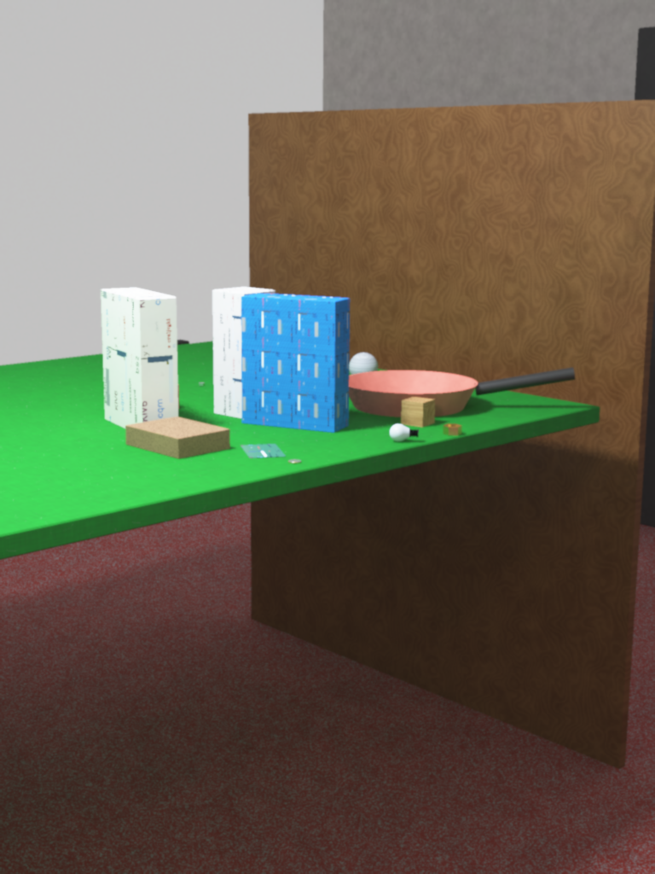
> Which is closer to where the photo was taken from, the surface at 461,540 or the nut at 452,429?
Should be the nut at 452,429.
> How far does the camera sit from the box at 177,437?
The box at 177,437 sits about 1.82 m away.
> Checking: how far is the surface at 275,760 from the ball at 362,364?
It's about 0.80 m.
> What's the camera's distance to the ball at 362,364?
The ball at 362,364 sits about 2.44 m away.
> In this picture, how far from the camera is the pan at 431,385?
2.31 m, roughly.
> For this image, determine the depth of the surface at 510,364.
I'd say 2.52 m.
